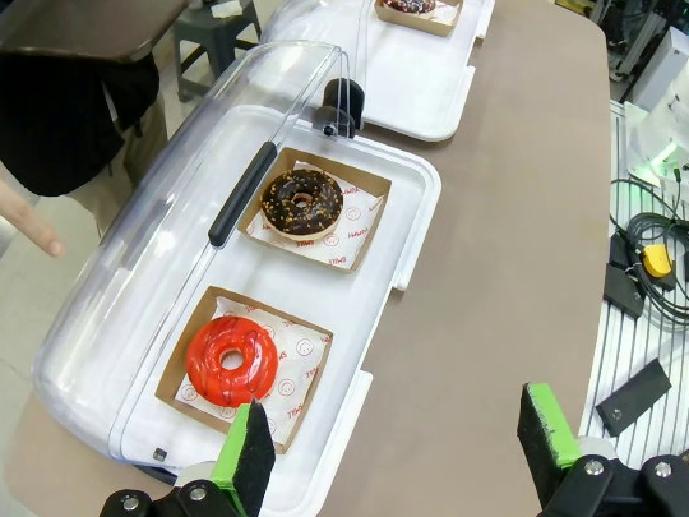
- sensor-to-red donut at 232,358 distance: 0.44 meters
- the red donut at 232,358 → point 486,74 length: 0.65 meters
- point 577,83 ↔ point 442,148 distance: 0.42 meters
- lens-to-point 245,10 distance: 1.36 meters
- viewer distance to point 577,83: 0.82 meters
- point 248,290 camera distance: 0.49 meters
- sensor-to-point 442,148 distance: 0.66 meters
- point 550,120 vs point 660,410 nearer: point 660,410
